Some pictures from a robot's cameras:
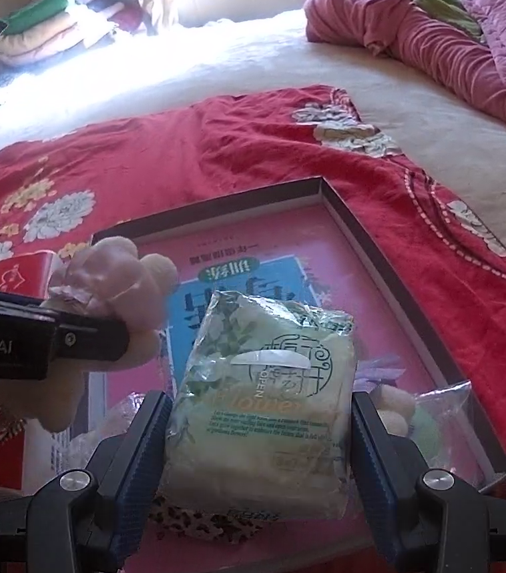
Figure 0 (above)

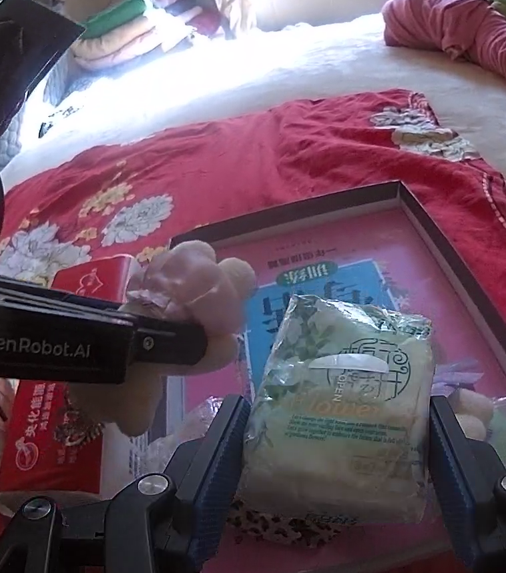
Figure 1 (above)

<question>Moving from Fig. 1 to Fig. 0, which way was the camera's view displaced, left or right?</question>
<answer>right</answer>
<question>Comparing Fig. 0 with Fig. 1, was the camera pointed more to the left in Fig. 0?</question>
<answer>no</answer>
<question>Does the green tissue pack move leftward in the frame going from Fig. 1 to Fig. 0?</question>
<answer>yes</answer>
